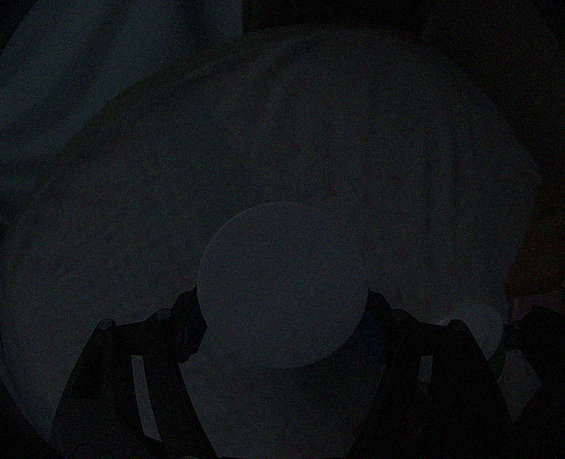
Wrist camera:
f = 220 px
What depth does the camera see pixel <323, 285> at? Around 3.1 inches.
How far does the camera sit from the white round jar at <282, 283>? The white round jar at <282, 283> sits about 3.1 inches away.
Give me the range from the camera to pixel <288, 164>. 8.3 inches, roughly.
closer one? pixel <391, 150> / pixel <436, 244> That would be pixel <436, 244>.
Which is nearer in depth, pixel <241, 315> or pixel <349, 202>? Looks like pixel <241, 315>.
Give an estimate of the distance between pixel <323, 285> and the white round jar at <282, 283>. About 0.6 inches, straight-line.
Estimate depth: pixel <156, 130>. Around 8.8 inches.
